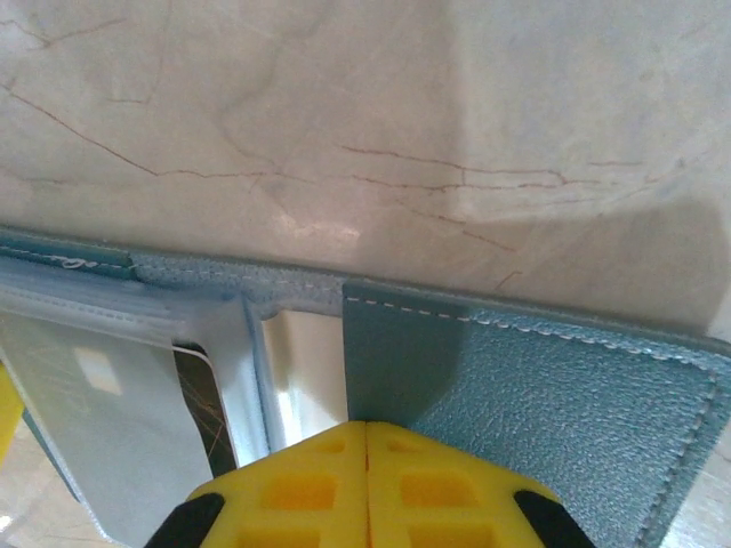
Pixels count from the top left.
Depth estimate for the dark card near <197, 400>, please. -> ~87 millimeters
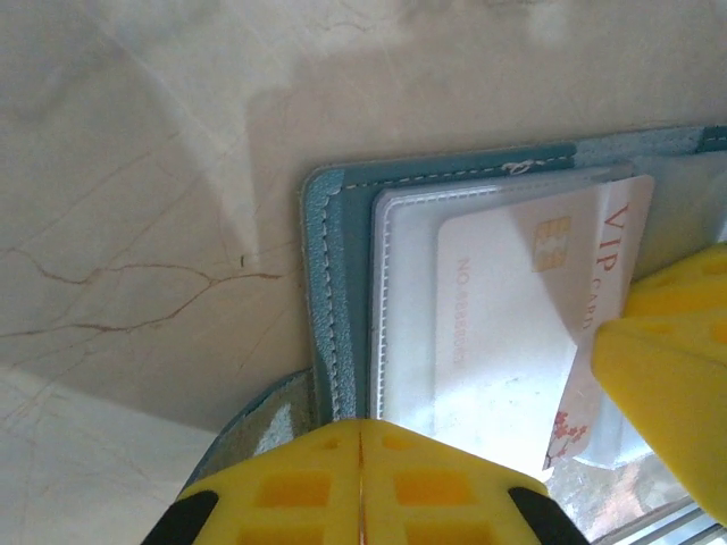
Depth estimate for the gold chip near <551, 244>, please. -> ~92 millimeters
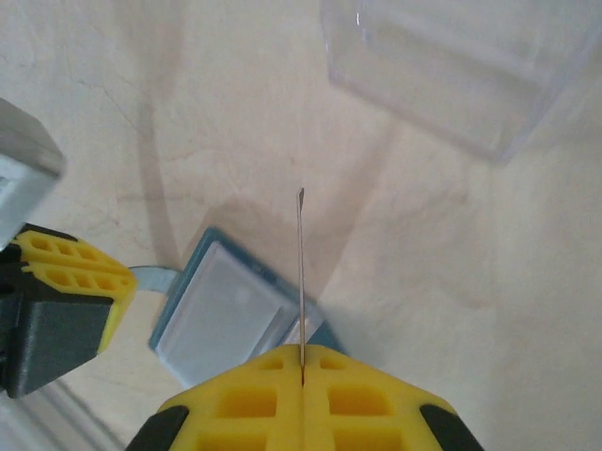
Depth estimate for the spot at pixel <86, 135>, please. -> ~284 millimeters
